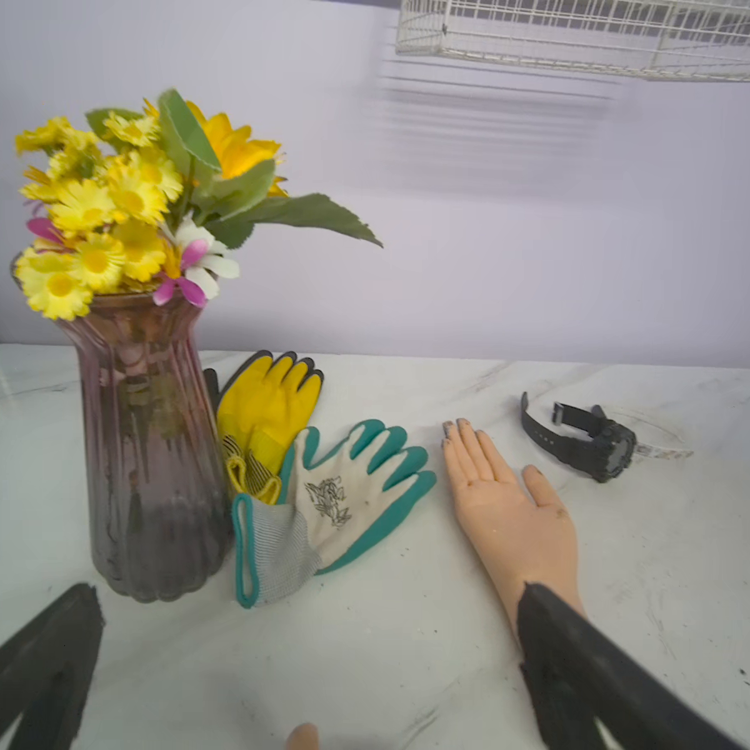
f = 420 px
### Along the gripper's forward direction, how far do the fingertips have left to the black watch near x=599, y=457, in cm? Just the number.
25.3

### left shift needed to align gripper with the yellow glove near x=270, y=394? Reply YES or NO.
YES

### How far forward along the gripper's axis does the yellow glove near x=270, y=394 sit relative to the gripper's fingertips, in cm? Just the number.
33.0

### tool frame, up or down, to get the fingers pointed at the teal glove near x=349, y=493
down

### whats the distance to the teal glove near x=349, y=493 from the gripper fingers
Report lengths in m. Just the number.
0.267

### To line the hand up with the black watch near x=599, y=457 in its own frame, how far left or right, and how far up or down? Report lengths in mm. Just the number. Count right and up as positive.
[+268, -158]

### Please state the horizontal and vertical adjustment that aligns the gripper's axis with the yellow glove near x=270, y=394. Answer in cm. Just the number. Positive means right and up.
[-4.6, -13.9]

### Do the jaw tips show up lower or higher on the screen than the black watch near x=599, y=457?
lower

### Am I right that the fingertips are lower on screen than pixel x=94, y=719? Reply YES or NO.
NO

